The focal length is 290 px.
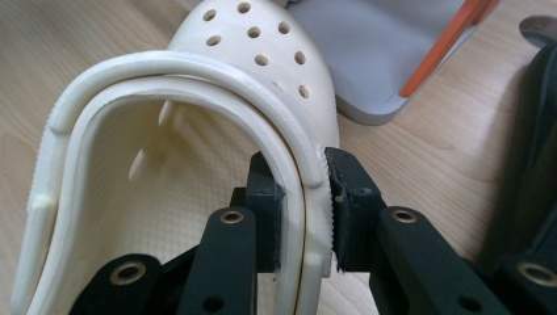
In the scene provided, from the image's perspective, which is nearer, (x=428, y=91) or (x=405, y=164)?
(x=405, y=164)

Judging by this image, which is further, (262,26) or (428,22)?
(428,22)

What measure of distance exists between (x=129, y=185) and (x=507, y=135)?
0.24 meters

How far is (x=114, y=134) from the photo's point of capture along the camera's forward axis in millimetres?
92

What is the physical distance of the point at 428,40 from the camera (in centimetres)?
23.0

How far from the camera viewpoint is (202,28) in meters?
0.14

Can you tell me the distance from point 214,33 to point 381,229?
0.11 metres

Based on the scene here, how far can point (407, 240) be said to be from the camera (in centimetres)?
6.2

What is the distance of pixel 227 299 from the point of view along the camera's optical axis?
4.8 cm

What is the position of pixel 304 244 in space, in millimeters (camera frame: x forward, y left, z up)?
(82, -8, -25)

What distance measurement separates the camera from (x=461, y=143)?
19.6cm

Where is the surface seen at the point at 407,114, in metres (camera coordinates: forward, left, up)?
(0.209, -0.095, 0.031)

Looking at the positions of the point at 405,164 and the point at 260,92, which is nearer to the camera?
the point at 260,92

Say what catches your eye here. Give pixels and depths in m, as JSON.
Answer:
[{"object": "cream clog", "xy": [197, 131], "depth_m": 0.196}]

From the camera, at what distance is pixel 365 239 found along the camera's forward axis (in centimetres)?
7.7

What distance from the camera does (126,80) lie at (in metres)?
0.08

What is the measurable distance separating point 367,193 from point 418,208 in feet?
0.40

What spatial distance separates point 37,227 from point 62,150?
0.077 feet
